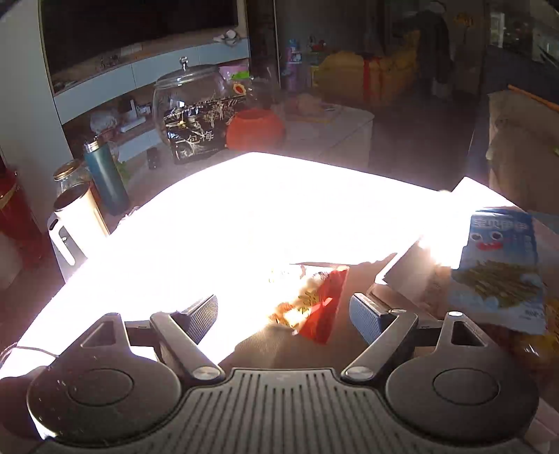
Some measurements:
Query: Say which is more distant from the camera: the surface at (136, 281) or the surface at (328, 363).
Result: The surface at (136, 281)
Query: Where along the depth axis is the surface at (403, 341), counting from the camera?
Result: About 0.069 m
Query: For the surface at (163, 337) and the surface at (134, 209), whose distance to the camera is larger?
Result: The surface at (134, 209)
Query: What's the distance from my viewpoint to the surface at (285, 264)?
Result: About 0.244 m
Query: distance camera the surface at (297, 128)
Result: About 0.809 m
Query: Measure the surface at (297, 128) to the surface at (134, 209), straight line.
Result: About 0.561 m
